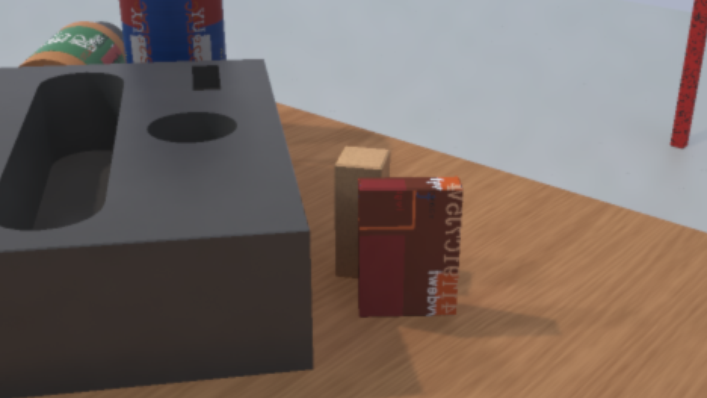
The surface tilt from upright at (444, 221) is 0°.
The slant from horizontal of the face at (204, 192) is 0°.
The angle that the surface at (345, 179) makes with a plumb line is 0°.
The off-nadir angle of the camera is 65°.
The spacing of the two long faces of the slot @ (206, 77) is 1.3 cm.
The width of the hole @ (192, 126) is 3.6 cm.
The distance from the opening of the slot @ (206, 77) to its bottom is 1.1 cm.
